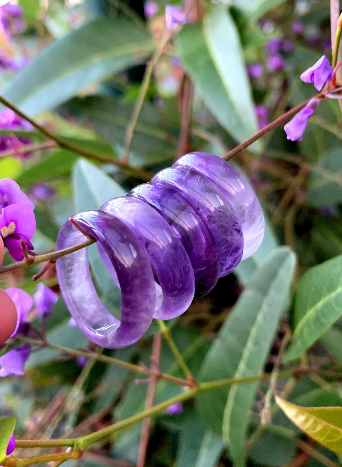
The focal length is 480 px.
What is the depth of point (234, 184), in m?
0.080
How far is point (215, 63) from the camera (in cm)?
15.8
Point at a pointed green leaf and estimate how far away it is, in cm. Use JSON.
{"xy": [245, 347], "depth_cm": 13.1}
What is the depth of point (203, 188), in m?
0.079
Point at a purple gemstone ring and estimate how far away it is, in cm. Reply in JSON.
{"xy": [126, 273], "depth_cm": 7.3}
